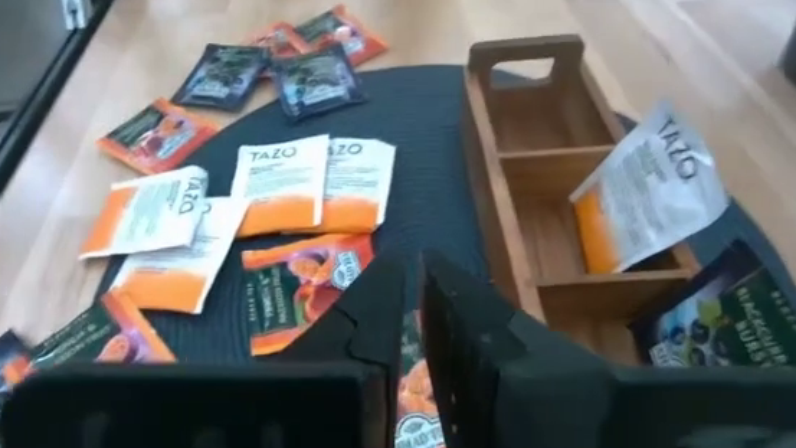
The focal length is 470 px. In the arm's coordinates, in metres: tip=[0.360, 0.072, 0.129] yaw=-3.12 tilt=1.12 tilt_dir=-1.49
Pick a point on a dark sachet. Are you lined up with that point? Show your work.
Dark sachet: pixel (317, 82)
Spot straight below the gripper: (429, 444)
Gap right in the image ≈ -0.069 m
Gap up in the image ≈ 0.267 m
Image right, in the arm's axes = (cos(yaw), sin(yaw)) = (cos(-3.12), sin(-3.12)) = (-1.000, -0.022)
Image up, in the arm's axes = (-sin(yaw), cos(yaw)) = (0.022, -1.000)
Move = gap right * image right + gap up * image up = -0.069 * (-1.000, -0.022) + 0.267 * (0.022, -1.000) = (0.075, -0.265) m
Target = tip + move = (0.360, 0.072) + (0.075, -0.265) = (0.435, -0.193) m
Distance to move = sqrt(0.075^2 + (-0.265)^2) = 0.275 m
Lined up (within 0.02 m)? 0.275 >= 0.02, so no
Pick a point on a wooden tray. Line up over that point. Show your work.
Wooden tray: pixel (544, 131)
Spot straight below the gripper: (429, 444)
Gap right in the image ≈ 0.093 m
Gap up in the image ≈ 0.190 m
Image right, in the arm's axes = (cos(yaw), sin(yaw)) = (cos(-3.12), sin(-3.12)) = (-1.000, -0.022)
Image up, in the arm's axes = (-sin(yaw), cos(yaw)) = (0.022, -1.000)
Move = gap right * image right + gap up * image up = 0.093 * (-1.000, -0.022) + 0.190 * (0.022, -1.000) = (-0.089, -0.192) m
Target = tip + move = (0.360, 0.072) + (-0.089, -0.192) = (0.271, -0.120) m
Distance to move = sqrt((-0.089)^2 + (-0.192)^2) = 0.212 m
Already lined up (within 0.02 m)? 0.212 >= 0.02, so no
